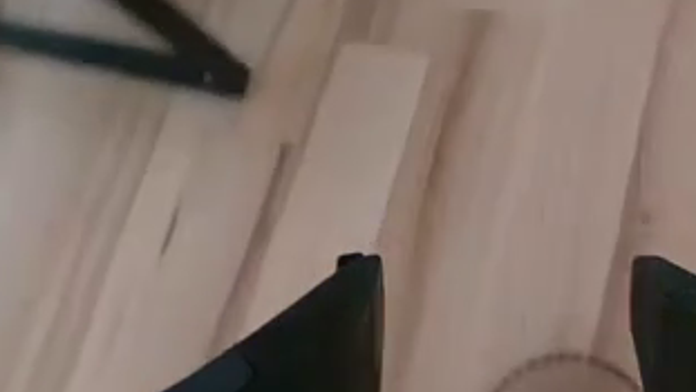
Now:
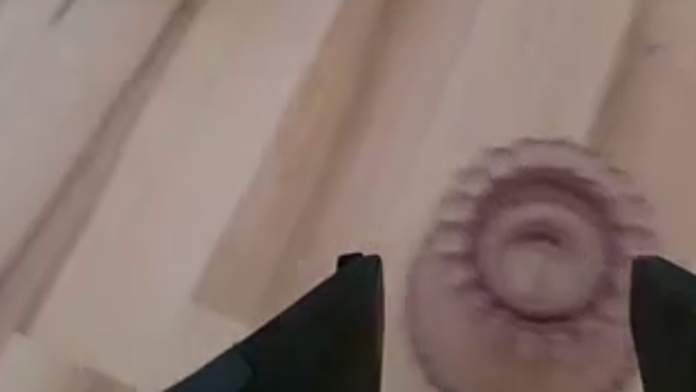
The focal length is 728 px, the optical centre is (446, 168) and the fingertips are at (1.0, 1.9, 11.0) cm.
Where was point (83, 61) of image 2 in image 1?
[188, 290]
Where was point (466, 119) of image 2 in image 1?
[503, 301]
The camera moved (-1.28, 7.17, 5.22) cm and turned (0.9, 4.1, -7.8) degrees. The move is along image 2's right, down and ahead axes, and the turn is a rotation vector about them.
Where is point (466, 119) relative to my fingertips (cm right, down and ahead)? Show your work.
Same point in image 1: (503, 301)
Lens distortion: small
Without the rotation = (503, 301) rotated by (-0.9, -4.1, 7.8) degrees = (432, 316)
Shift in y = 316 − 119 = 197 px
Pixels from centre = 316 − 168 = 148 px
Depth = (focal length × move down − pixels from centre × move ahead) ÷ shift = (728 × 7.17 − 148 × 5.22) ÷ 197 = (5219.76 − 772.56) ÷ 197 = 4447.2 ÷ 197 = 22.6 cm
Right of the camera = (x − centre x) × depth ÷ focal length = (466 − 446) × 22.6 ÷ 728 = 0.6 cm
Down from the camera = (y − centre y) × depth ÷ focal length = (119 − 168) × 22.6 ÷ 728 = -1.5 cm
Offset = (right, down, depth) − fingertips = (0.6, -1.5, 22.6) − (1.0, 1.9, 11.0) = (-0.4, -3.4, 11.6) cm
Would closing now pinch that exact spot? no
